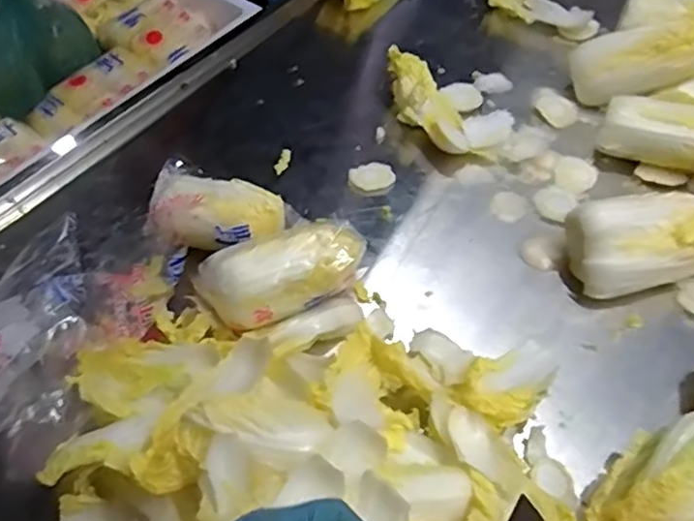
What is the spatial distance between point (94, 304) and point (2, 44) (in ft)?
1.788

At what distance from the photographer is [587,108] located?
2.584ft

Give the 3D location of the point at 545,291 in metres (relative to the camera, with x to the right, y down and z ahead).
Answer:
(0.188, 0.030, 0.639)

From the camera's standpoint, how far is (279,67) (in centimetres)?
83.1

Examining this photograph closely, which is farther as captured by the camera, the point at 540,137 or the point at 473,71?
the point at 473,71

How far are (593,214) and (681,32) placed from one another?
0.854ft

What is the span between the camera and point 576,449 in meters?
0.537

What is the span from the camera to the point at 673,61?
28.32 inches

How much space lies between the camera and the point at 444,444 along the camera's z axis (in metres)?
0.502

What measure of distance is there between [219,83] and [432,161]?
0.963ft

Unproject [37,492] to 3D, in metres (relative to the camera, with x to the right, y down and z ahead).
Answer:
(-0.277, 0.207, 0.542)

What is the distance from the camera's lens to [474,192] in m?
0.709

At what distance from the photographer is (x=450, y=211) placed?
2.277 ft

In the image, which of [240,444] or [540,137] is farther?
[540,137]

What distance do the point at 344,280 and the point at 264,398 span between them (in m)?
0.143

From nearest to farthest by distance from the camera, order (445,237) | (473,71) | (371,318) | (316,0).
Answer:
(371,318) < (445,237) < (473,71) < (316,0)

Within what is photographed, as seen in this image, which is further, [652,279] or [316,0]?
[316,0]

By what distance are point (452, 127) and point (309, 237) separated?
0.872 ft

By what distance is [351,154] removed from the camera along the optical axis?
2.436 ft

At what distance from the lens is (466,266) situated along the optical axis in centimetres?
65.1

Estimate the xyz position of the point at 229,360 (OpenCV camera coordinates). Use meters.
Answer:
(-0.100, 0.085, 0.535)

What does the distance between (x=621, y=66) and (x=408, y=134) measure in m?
0.236

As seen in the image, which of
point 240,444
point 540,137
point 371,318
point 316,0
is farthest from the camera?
point 316,0
